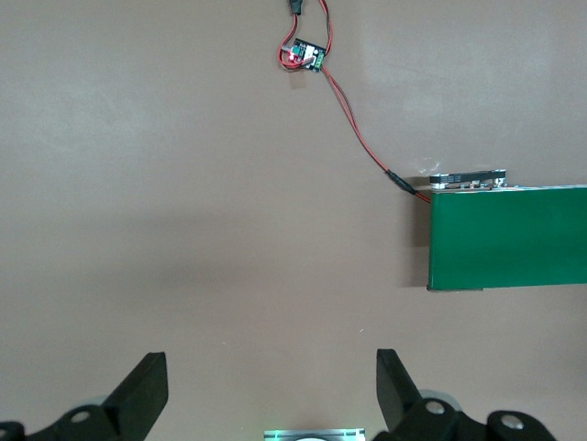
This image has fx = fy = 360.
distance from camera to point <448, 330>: 630 mm
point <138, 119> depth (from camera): 563 mm
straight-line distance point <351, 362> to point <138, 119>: 554 mm
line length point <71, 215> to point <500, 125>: 718 mm
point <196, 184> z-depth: 584 mm
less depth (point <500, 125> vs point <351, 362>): point <500, 125>
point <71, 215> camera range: 599 mm
